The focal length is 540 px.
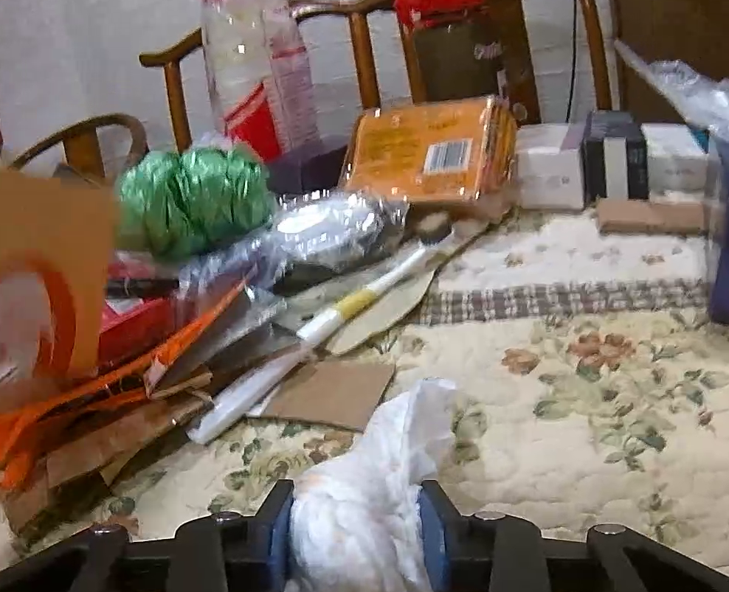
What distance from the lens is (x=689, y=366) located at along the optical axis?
0.660ft

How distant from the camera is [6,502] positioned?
20.4cm

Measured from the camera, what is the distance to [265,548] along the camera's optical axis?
0.091 meters

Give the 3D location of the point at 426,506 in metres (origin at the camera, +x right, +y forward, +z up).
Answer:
(0.013, 0.112, -0.045)

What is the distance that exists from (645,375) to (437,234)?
0.147 metres

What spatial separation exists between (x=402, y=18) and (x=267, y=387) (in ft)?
0.949

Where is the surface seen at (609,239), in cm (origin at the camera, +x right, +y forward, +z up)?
(14.8, 31.2, 3.7)

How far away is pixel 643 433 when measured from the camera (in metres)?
0.177

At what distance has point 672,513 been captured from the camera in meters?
0.145

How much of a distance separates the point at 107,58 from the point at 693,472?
1622mm

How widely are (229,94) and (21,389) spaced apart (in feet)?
0.983

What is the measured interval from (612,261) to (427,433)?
197mm

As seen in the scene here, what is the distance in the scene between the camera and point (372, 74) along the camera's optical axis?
90.6 cm

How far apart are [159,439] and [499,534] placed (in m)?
0.188

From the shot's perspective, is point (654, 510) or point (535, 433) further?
point (535, 433)

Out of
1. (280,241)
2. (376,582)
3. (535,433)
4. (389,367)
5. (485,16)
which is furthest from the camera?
(485,16)

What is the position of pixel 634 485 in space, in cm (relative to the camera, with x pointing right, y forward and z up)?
(8.9, 15.9, -6.0)

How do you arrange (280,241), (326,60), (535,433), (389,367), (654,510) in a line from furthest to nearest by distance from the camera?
1. (326,60)
2. (280,241)
3. (389,367)
4. (535,433)
5. (654,510)

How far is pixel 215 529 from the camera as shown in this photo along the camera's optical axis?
0.087 metres

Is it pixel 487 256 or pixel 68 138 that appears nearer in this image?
pixel 487 256

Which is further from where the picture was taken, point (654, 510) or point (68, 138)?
point (68, 138)

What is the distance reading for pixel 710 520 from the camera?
0.137 meters

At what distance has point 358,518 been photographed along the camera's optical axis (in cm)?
11.0
